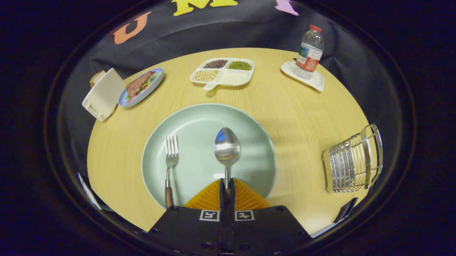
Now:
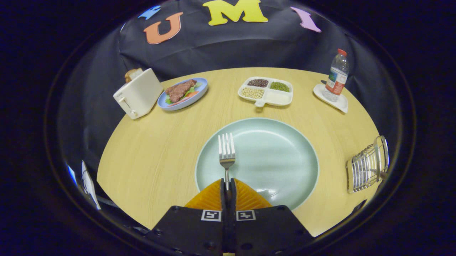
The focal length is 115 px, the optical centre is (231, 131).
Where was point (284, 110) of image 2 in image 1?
[241, 90]
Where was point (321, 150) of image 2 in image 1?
[286, 136]
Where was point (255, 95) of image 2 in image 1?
[208, 78]
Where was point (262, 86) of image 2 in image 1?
[218, 67]
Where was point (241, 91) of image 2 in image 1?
[193, 75]
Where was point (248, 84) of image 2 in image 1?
[204, 66]
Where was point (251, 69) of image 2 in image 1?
[215, 51]
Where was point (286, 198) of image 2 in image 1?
hidden
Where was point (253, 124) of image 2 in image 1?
[197, 111]
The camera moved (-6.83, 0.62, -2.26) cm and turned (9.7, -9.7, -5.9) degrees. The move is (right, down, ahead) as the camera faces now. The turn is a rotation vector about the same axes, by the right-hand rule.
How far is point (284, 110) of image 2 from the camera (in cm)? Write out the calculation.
Same point in image 1: (241, 90)
Lens distortion: too large to triangulate
Estimated depth ≈ 28.0 cm
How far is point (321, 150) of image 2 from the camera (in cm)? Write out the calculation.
Same point in image 1: (286, 136)
Lens distortion: too large to triangulate
Estimated depth ≈ 18.5 cm
